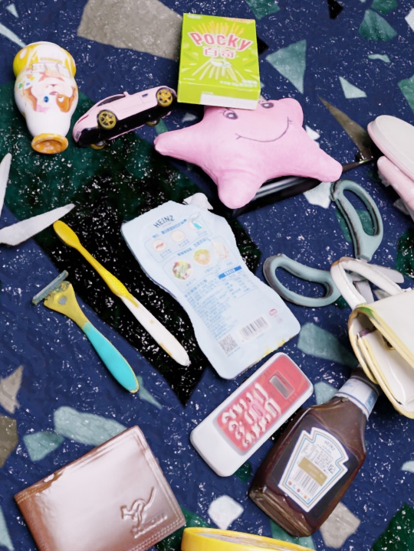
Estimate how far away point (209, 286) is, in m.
0.694
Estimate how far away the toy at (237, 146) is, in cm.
76.0
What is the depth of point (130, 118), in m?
0.719
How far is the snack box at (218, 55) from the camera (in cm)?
77.3
